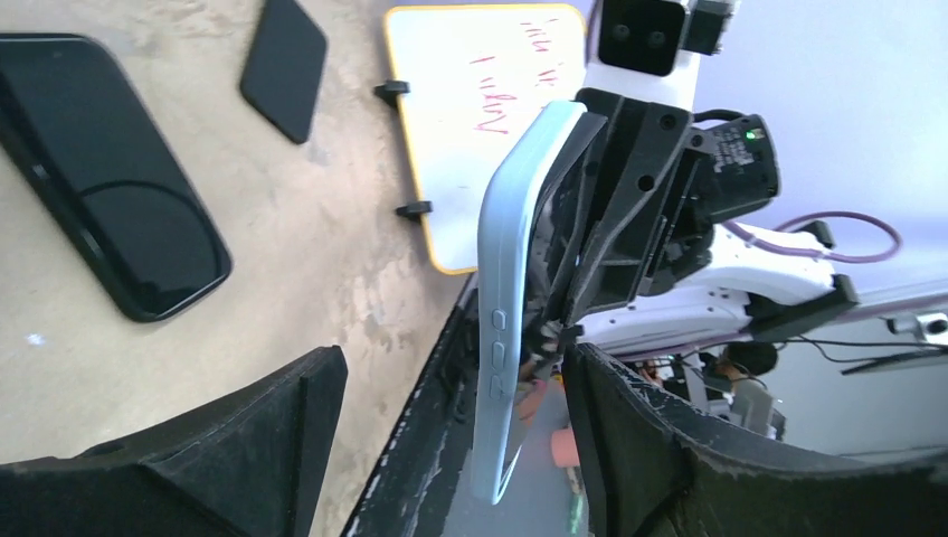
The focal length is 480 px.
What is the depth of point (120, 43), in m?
0.288
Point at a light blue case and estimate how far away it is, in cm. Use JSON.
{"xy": [511, 195], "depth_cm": 11.1}
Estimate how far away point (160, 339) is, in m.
0.269
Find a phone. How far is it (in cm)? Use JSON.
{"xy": [81, 137], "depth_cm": 24.4}
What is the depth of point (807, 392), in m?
2.894
